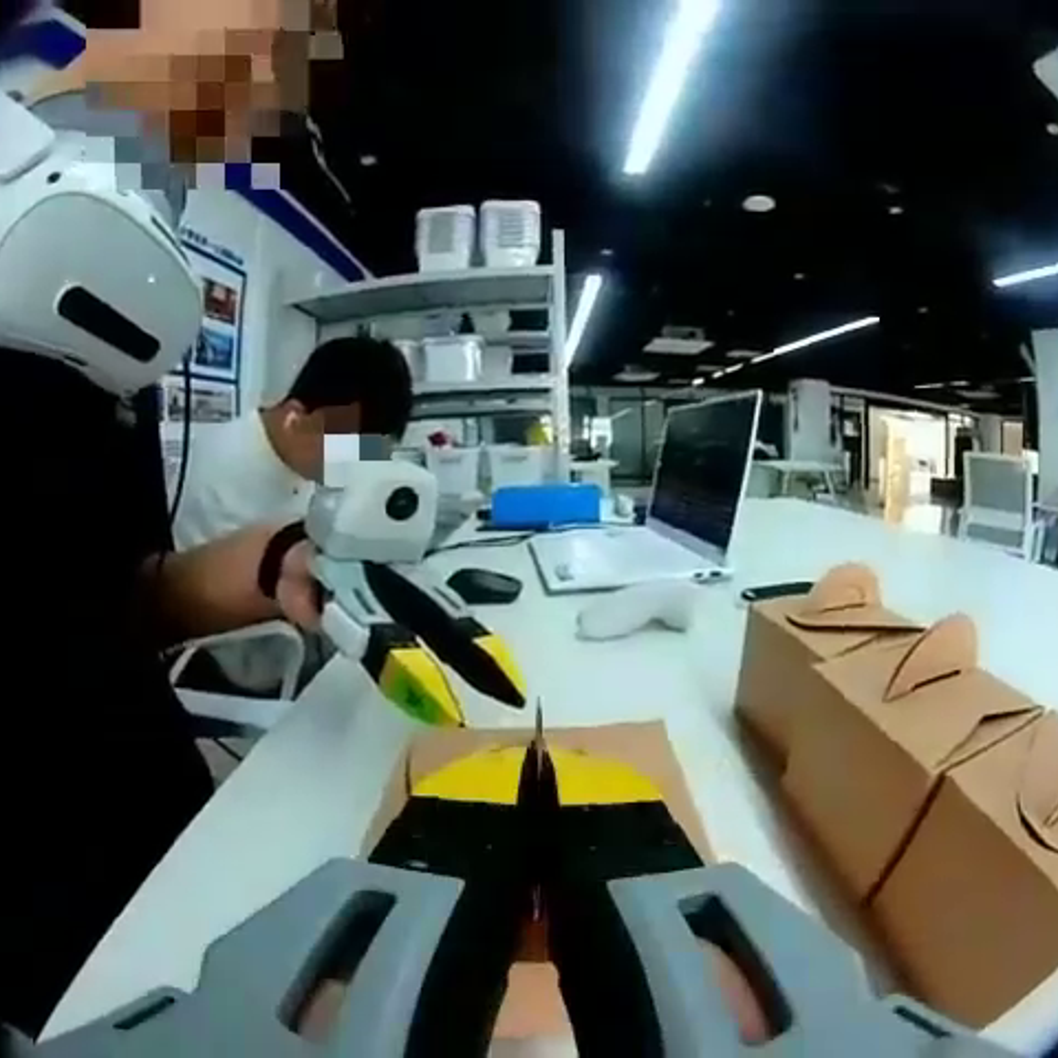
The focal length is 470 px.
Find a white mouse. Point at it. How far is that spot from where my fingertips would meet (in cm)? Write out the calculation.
Where the fingertips would meet: pixel (573, 721), depth: about 12.8 cm
White mouse: pixel (618, 616), depth: about 44.0 cm
Ahead = object depth - fingertip depth = 44.0 - 12.8 = 31.2 cm
Right of the fingertips: about 6.9 cm
Down from the fingertips: about 2.6 cm
Straight-line distance = sqrt(ahead^2 + right^2 + down^2) = sqrt(31.2^2 + 6.9^2 + 2.6^2) = 32.1 cm
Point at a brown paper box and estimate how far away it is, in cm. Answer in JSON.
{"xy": [803, 629], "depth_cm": 23.1}
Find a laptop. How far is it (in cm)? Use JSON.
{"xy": [682, 541], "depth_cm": 73.6}
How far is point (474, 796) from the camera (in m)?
0.079
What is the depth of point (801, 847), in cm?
15.9
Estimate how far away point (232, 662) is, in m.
0.719
